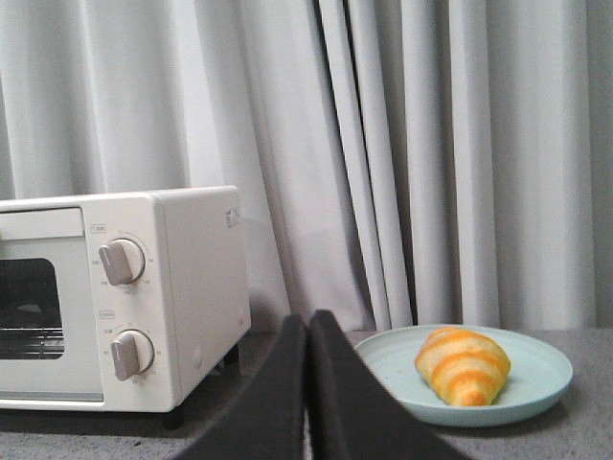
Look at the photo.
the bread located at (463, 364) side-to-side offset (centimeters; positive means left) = -14
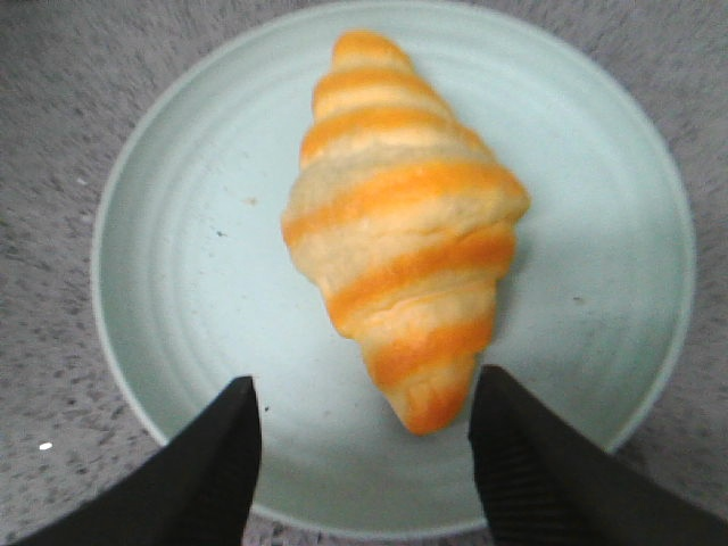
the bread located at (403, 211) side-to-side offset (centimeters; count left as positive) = -1
